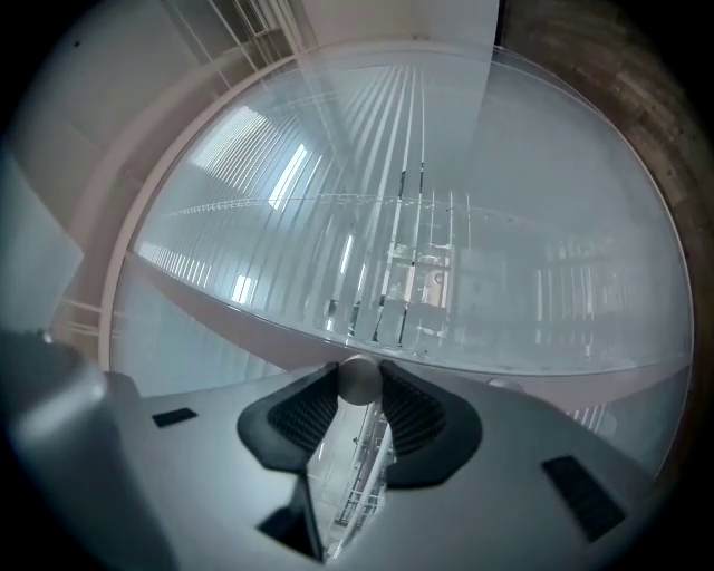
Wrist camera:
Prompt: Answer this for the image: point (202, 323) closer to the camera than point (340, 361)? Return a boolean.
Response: False

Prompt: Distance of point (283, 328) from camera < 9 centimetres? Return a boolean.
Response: False

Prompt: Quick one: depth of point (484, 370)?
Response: ~9.4 centimetres

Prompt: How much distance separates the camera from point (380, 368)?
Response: ~10.5 centimetres

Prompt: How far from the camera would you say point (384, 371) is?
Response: ~10.2 centimetres

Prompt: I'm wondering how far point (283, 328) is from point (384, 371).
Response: ~8.3 centimetres

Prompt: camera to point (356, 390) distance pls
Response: ~10.4 centimetres

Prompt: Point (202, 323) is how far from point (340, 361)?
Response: ~17.0 centimetres

